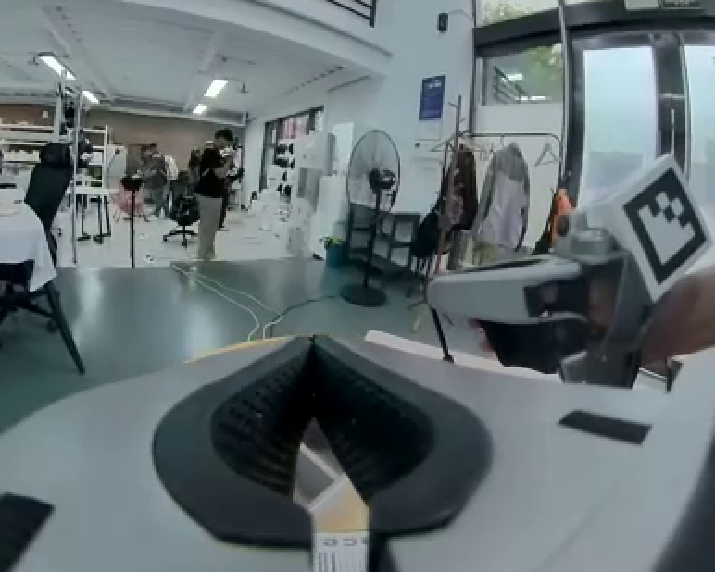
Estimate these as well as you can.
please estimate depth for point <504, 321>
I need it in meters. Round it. Approximately 0.2 m.
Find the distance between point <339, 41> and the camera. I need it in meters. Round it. I'd estimate 2.2 m.
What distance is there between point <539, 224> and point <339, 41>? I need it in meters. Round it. ~2.7 m
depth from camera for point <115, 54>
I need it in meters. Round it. Depth: 2.0 m.
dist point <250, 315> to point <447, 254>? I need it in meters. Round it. Roughly 2.0 m.
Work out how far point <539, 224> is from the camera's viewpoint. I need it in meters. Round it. Roughly 2.0 m.
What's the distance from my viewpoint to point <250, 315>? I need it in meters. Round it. Close to 1.9 m.
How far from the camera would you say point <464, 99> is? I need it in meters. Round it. Estimated at 2.3 m.
